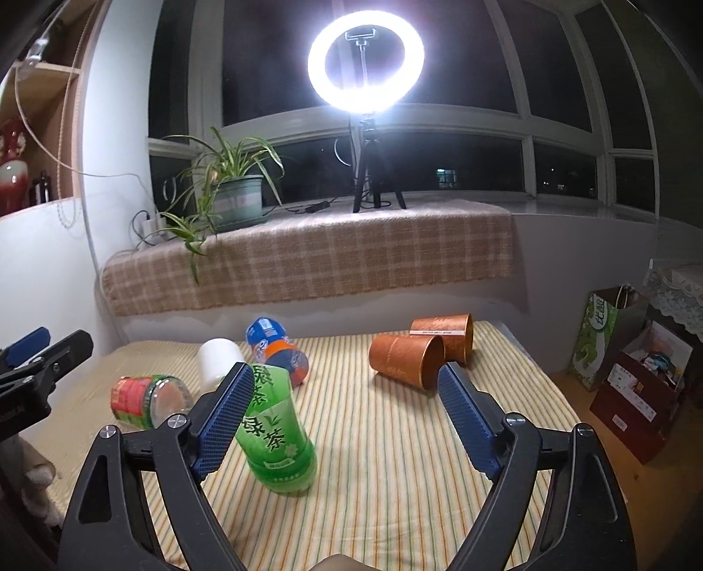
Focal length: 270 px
Input: Distance from camera: which is greater, the green cup @ (277,439) or the striped tablecloth @ (395,461)?
Output: The striped tablecloth
Input: Estimate, in the real 3D scene, the distance from the spot at (424,474) to the green cup @ (277,439).
Output: Around 14.2 cm
Input: Depth of the spot at (135,349) from the viewer?
Output: Around 45.7 cm
Input: Between the spot at (133,171) and the spot at (291,419), which is further from where the shot was taken?
Output: The spot at (133,171)
